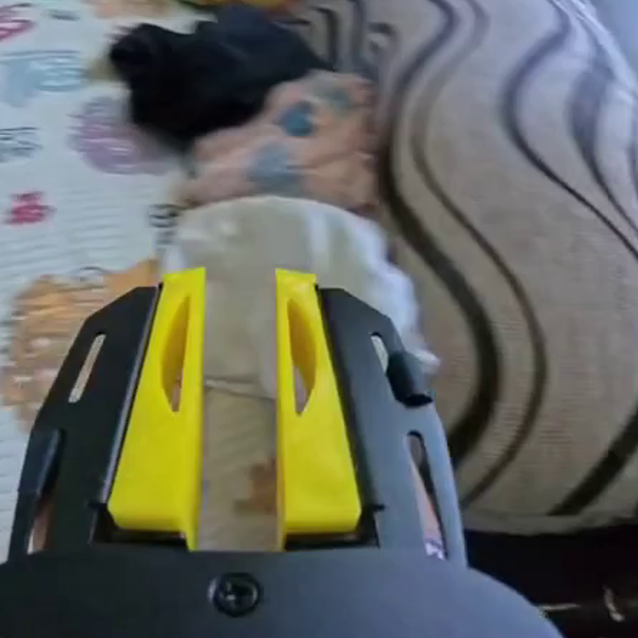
Question: Depth order question: does point <26, 426> come after point <46, 205> going away from the camera?
Answer: Nope

Question: Of point <179, 125> and point <450, 225>, which is a longer way from the camera?
Answer: Point <179, 125>

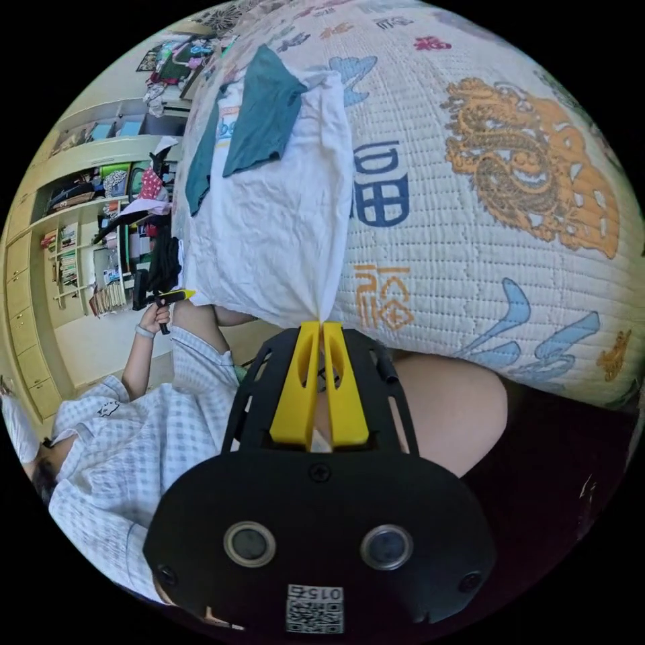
Question: Depth order question: does point <438, 224> come after point <367, 387> going away from the camera?
Answer: Yep

Question: Of point <222, 214> and point <186, 249>, which is a longer way from the camera?
Answer: Point <186, 249>

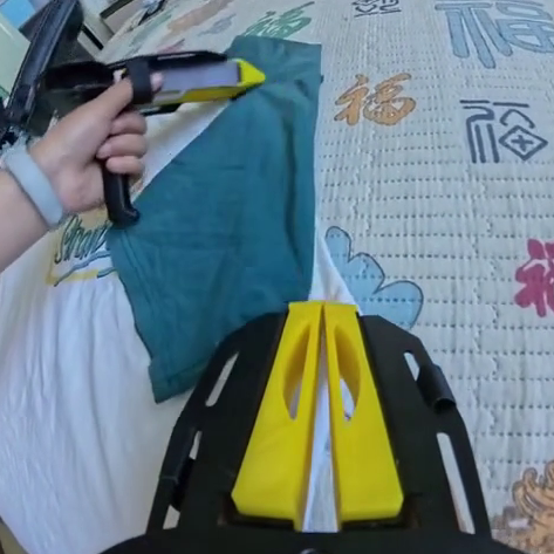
Question: Depth order question: does point <449, 291> come after point <486, 385> going away from the camera?
Answer: Yep

Question: Of point <28, 354> and point <278, 433>, which is a longer way from the camera?
Answer: Point <28, 354>

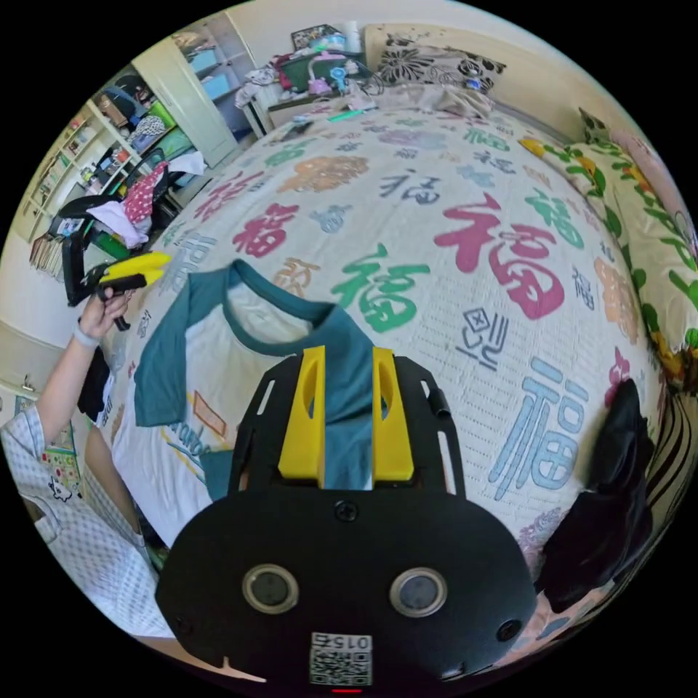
Question: Depth order question: does point <203, 246> come after point <360, 434> going away from the camera?
Answer: Yep

Question: Of point <360, 466> and point <205, 410>, which is a longer way from the camera?
Answer: Point <205, 410>

